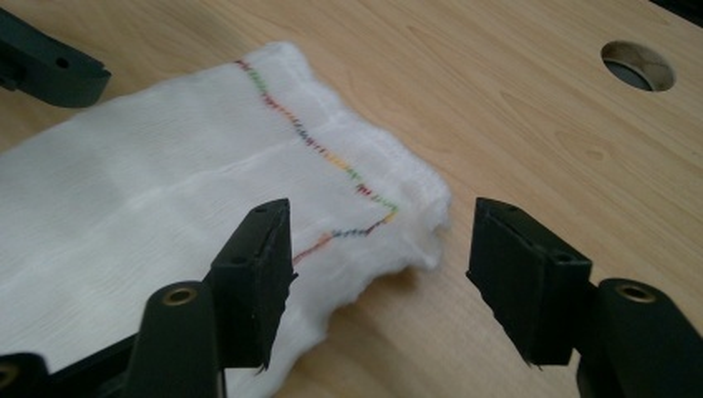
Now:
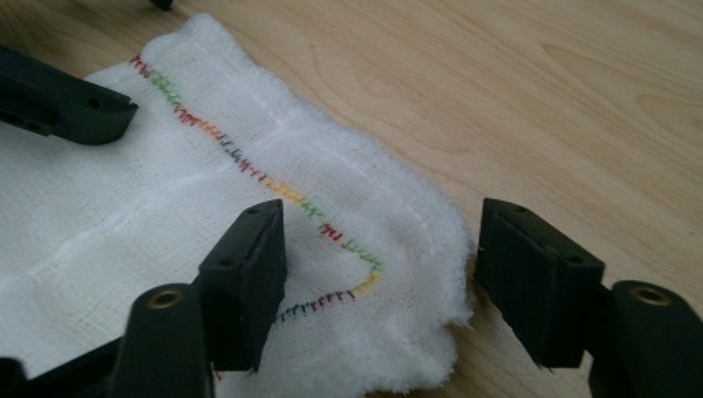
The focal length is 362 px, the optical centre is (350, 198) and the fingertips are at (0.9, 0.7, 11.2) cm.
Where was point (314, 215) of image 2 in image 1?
[354, 177]
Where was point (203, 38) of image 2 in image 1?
[286, 56]
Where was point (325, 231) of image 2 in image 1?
[360, 189]
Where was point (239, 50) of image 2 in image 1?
[310, 68]
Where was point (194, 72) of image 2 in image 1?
[278, 75]
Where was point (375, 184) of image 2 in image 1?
[394, 163]
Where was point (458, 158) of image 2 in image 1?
[443, 155]
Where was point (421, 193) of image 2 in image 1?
[422, 170]
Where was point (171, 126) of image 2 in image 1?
[261, 108]
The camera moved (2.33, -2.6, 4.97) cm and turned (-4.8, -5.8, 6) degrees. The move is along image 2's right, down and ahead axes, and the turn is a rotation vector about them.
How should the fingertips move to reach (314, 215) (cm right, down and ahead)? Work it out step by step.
Match in image 1: (354, 177)
Lens distortion: small
Without the rotation = (354, 177) rotated by (4.8, 5.8, -6) degrees = (387, 144)
Shift in x = 387 - 314 = 73 px
Pixels from centre = 387 - 350 = 37 px
Depth = (focal length * move right - pixels from centre * move ahead) / shift = (362 * 2.33 - 37 * 4.97) / 73 = (843.46 - 183.89) / 73 = 659.57 / 73 = 9.0 cm
Right of the camera = (x - centre x) * depth / focal length = (314 - 350) * 9.0 / 362 = -0.9 cm
Down from the camera = (y - centre y) * depth / focal length = (215 - 198) * 9.0 / 362 = 0.4 cm
From the fingertips = (right, down, depth) - fingertips = (-0.9, 0.4, 9.0) - (0.9, 0.7, 11.2) = (-1.8, -0.3, -2.2) cm
Would the fingertips close on that exact spot? yes
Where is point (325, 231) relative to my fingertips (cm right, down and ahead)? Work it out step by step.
Match in image 1: (360, 189)
Lens distortion: small
Without the rotation = (360, 189) rotated by (4.8, 5.8, -6) degrees = (394, 155)
Shift in y = 155 - 231 = -76 px
Pixels from centre = 155 - 198 = -43 px
Depth = (focal length * move down - pixels from centre * move ahead) / shift = (362 * (-2.6) - (-43) * 4.97) / (-76) = (-941.2 - (-213.71)) / (-76) = -727.49 / (-76) = 9.6 cm
Right of the camera = (x - centre x) * depth / focal length = (325 - 350) * 9.6 / 362 = -0.7 cm
Down from the camera = (y - centre y) * depth / focal length = (231 - 198) * 9.6 / 362 = 0.9 cm
From the fingertips = (right, down, depth) - fingertips = (-0.7, 0.9, 9.6) - (0.9, 0.7, 11.2) = (-1.6, 0.2, -1.6) cm
Would the fingertips close on that exact spot? yes
